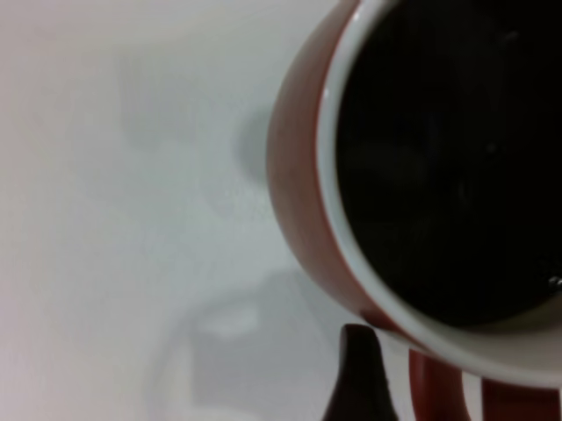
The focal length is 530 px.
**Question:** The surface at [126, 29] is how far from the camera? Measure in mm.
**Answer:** 182 millimetres

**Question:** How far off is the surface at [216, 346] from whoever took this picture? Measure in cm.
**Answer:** 19.0 centimetres

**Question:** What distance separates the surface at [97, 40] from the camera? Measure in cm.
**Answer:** 18.1 centimetres

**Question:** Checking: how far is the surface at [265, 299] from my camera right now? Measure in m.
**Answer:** 0.190 metres

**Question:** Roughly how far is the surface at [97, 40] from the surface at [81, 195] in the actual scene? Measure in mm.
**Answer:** 52 millimetres

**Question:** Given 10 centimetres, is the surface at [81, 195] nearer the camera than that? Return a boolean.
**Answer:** false

